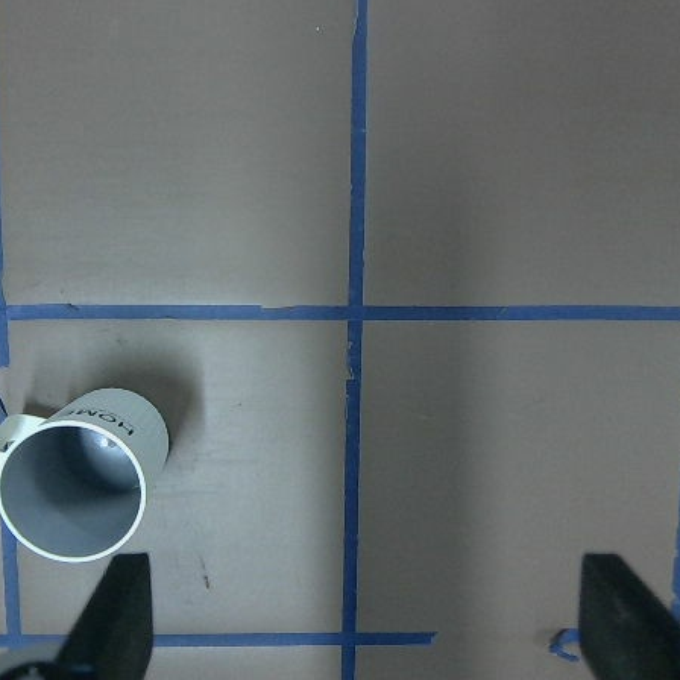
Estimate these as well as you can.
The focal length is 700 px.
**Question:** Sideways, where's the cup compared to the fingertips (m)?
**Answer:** left 0.176

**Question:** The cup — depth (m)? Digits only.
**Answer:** 0.481

